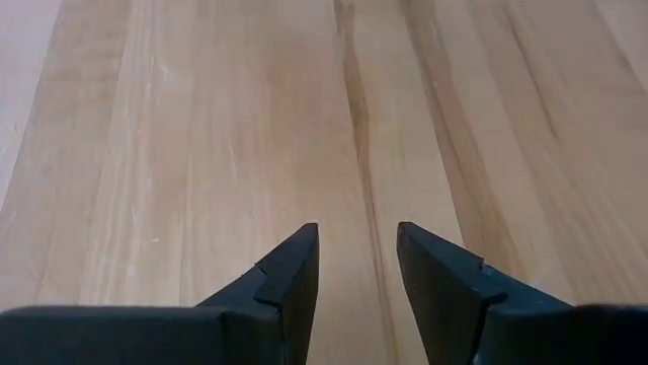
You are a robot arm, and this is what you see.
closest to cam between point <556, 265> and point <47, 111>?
point <556, 265>

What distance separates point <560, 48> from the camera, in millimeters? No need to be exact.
216 millimeters

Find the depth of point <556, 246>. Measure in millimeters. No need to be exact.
164 millimeters

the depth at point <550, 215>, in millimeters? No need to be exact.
171 millimeters

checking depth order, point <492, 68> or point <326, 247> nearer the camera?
point <326, 247>

